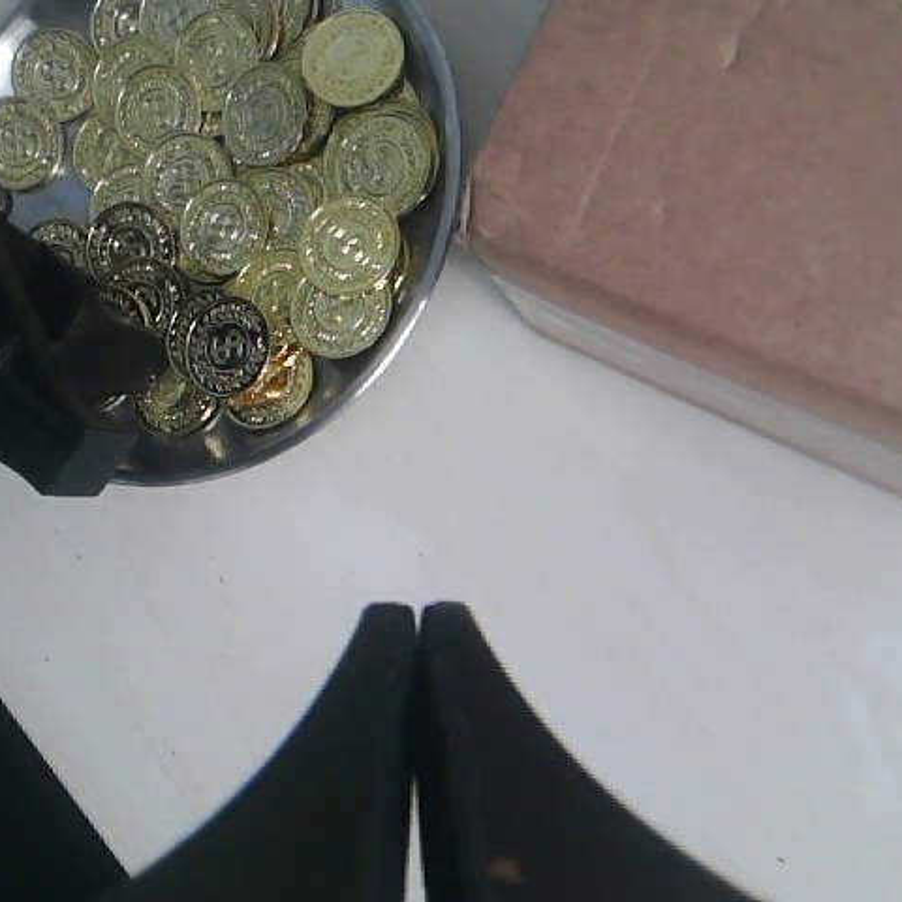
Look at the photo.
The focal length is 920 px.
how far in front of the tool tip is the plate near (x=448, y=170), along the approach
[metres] Roughly 0.171 metres ahead of the tips.
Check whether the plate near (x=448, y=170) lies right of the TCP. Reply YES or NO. YES
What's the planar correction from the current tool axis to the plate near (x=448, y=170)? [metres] It's 0.012 metres right and 0.046 metres up in the gripper's frame.
